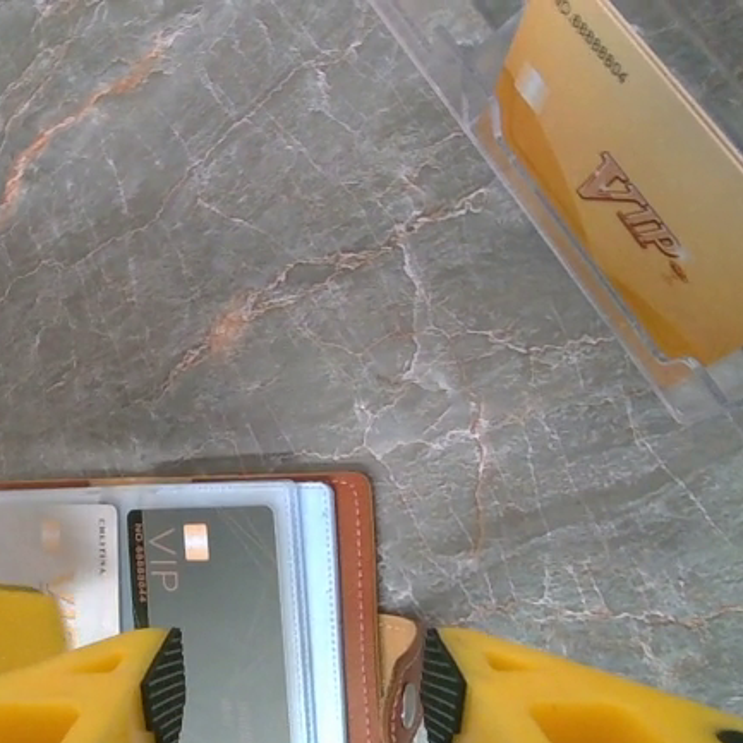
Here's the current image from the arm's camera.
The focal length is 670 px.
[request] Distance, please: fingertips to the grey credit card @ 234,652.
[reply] 11.6 centimeters.
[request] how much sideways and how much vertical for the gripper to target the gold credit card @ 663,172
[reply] 7.3 centimeters right and 5.6 centimeters up.
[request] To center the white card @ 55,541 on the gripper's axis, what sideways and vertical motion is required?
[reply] 8.5 centimeters left and 7.0 centimeters down.
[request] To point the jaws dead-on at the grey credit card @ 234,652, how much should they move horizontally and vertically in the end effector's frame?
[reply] 2.0 centimeters left and 8.2 centimeters down.
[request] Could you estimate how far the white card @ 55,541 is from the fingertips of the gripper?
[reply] 16.2 centimeters.
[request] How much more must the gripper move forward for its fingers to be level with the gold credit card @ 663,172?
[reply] 7.2 centimeters.
